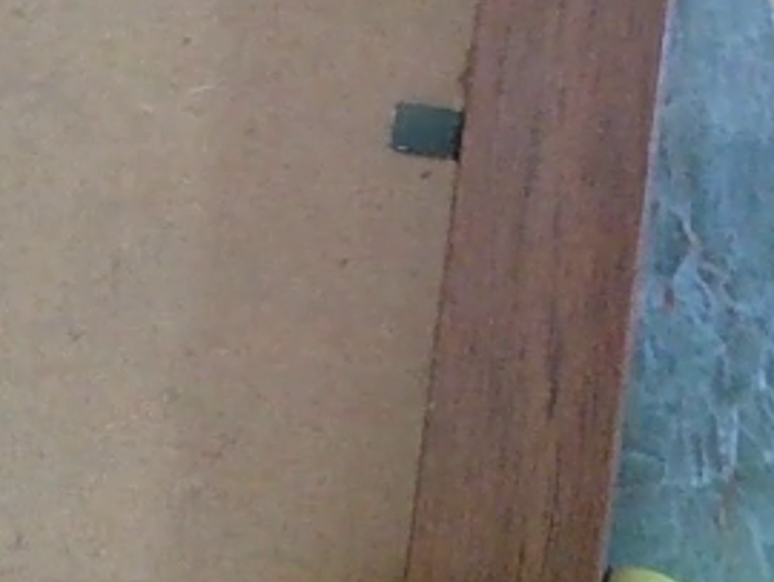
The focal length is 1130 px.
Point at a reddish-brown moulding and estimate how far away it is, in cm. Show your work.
Pixel: (569, 50)
Opposite edges: (455, 207), (640, 229)
Span in pixels = sqrt((640 - 455)**2 + (229 - 207)**2) = 186 px
Real span ~ 1.5 cm
Depth = focal length * real span / span in pixels = 1130 * 1.5 / 186 = 9.1 cm
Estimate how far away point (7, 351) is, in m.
0.108
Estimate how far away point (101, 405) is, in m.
0.106
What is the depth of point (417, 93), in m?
0.102
